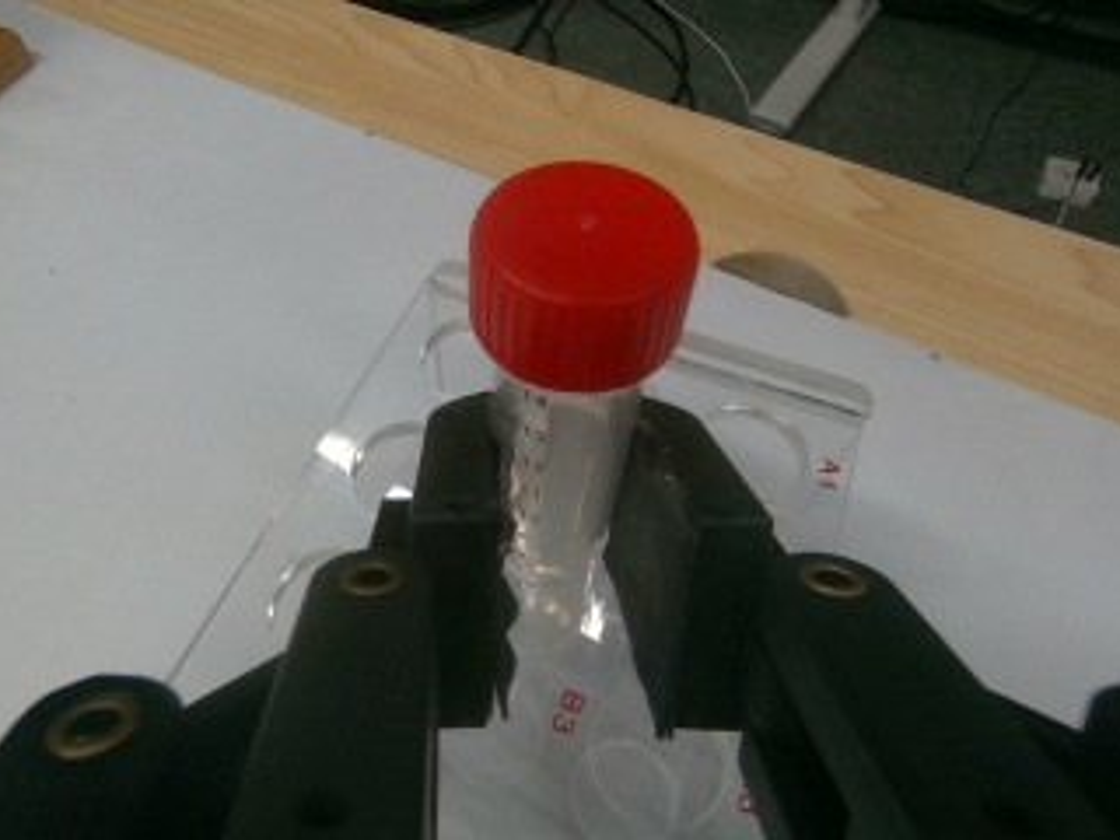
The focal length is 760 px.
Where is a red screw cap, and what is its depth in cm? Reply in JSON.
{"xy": [582, 257], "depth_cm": 5.4}
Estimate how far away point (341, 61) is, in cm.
34.1
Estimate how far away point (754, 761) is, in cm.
7.3
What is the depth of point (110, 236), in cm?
25.4
